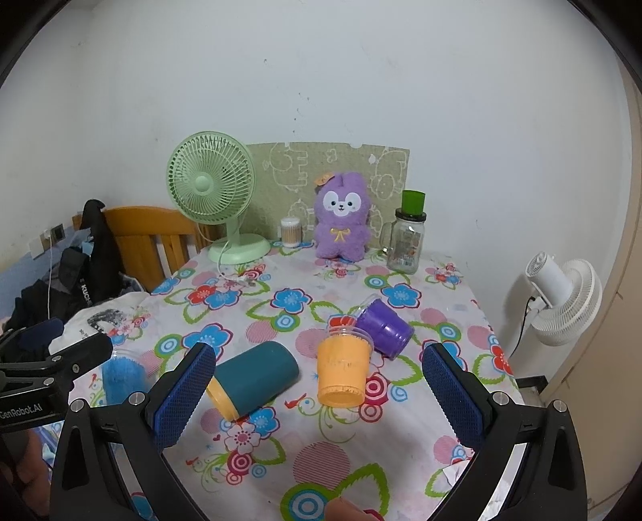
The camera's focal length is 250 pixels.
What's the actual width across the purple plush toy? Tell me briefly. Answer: 12.4 cm or so.
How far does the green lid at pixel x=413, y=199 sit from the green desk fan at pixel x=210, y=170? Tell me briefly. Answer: Just about 42.8 cm.
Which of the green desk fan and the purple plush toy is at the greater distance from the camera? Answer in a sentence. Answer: The purple plush toy is the farther one.
